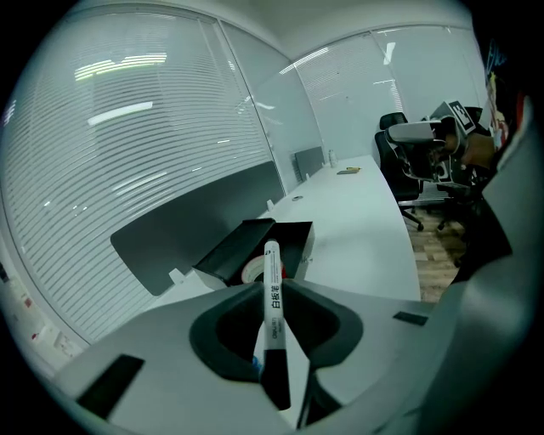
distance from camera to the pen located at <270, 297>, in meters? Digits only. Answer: 0.098
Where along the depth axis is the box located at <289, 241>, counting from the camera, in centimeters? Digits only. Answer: 39.3
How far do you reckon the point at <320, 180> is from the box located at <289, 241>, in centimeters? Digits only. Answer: 69.8
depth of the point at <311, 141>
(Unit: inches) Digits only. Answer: 49.3
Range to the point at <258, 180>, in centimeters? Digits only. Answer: 62.9
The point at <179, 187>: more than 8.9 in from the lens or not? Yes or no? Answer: Yes.
